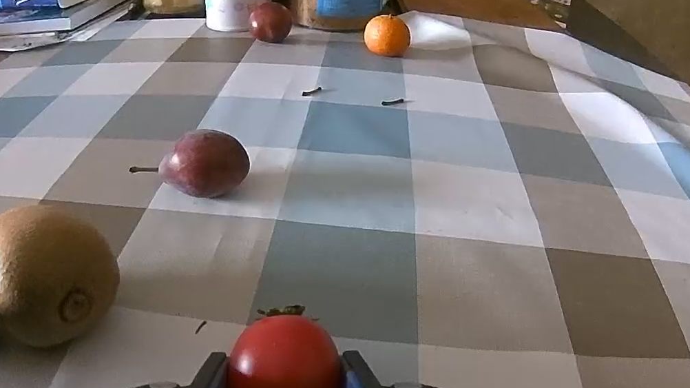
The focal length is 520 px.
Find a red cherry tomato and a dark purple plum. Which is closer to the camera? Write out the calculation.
Red cherry tomato: pixel (285, 374), depth ≈ 12.5 cm
Dark purple plum: pixel (206, 164), depth ≈ 23.5 cm
Compare the depths: 12.5 < 23.5
Closer: red cherry tomato
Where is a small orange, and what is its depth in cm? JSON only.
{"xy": [386, 34], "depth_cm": 39.4}
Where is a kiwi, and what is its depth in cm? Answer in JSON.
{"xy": [47, 276], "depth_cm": 15.9}
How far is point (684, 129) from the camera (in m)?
0.338
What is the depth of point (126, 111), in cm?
33.3
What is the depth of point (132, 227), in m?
0.239
